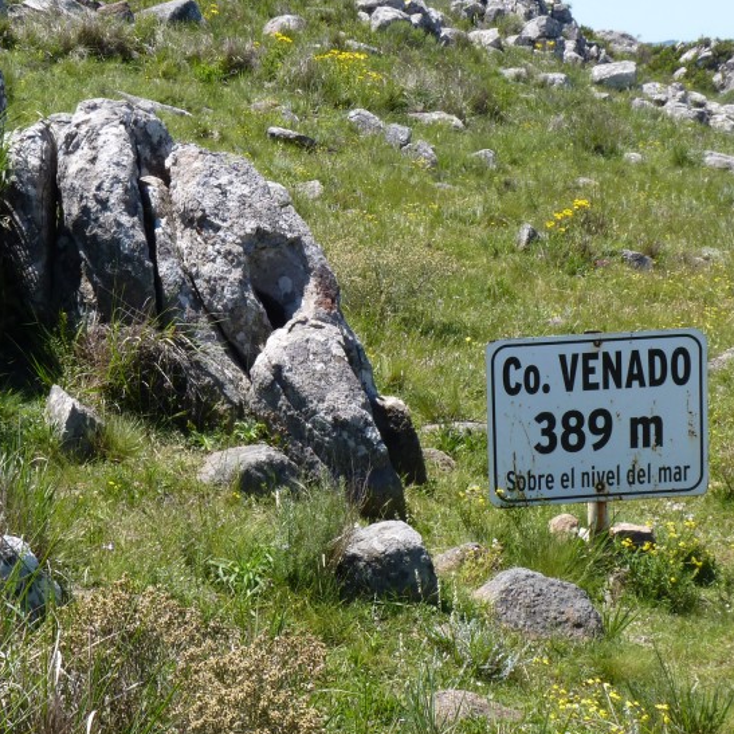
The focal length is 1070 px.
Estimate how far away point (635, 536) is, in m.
5.766
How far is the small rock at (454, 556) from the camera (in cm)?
552.3
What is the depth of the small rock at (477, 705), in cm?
400.4
